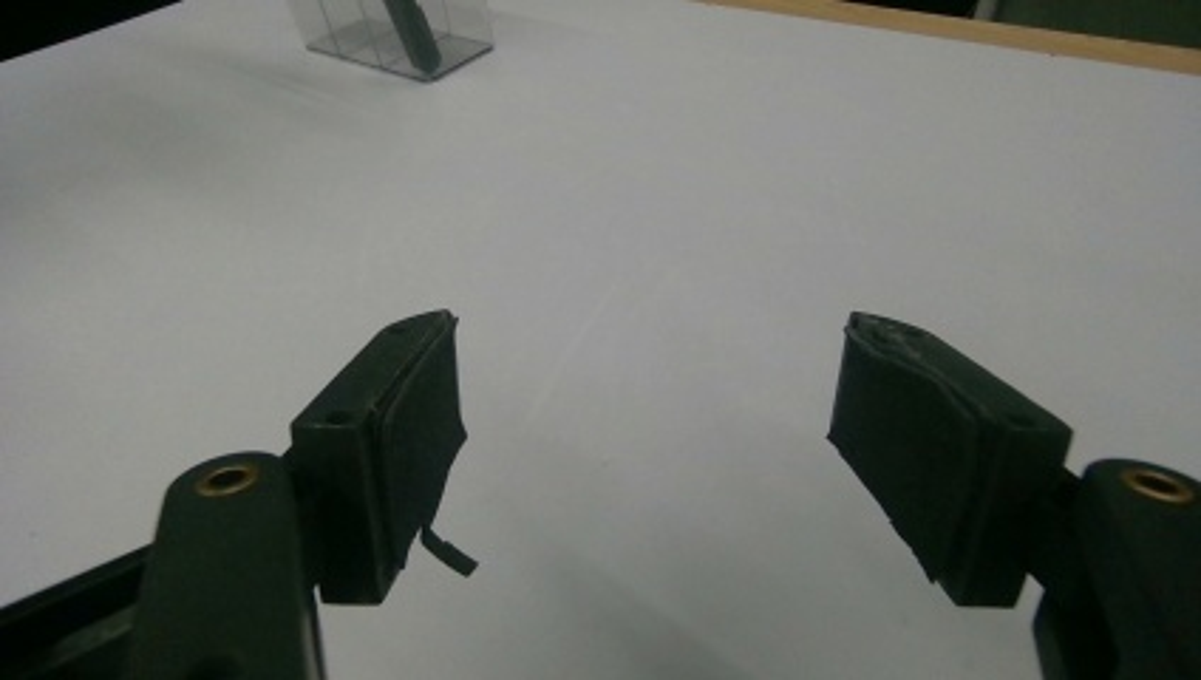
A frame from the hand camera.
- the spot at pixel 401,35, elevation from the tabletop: 2.5 cm
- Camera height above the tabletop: 14.8 cm
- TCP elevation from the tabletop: 5.9 cm
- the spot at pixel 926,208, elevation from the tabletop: 0.0 cm
